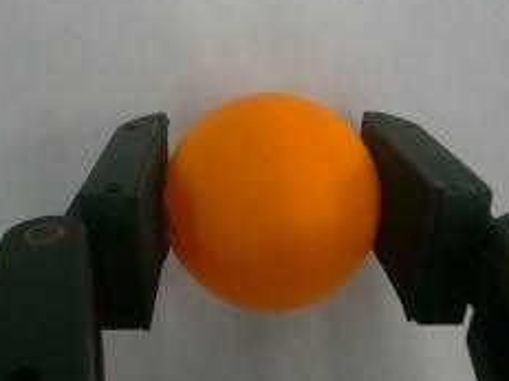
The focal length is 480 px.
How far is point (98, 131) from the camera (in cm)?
11.2
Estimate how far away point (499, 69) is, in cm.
11.2
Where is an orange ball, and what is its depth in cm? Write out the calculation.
Position in the image: (272, 190)
Edges: (166, 202), (380, 202)
Size in the image = 380 - 166 = 214 px
True size ≈ 4.1 cm
Distance = focal length × true size / size in the image = 480 × 4.1 / 214 = 9.2 cm
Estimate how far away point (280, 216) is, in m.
0.085
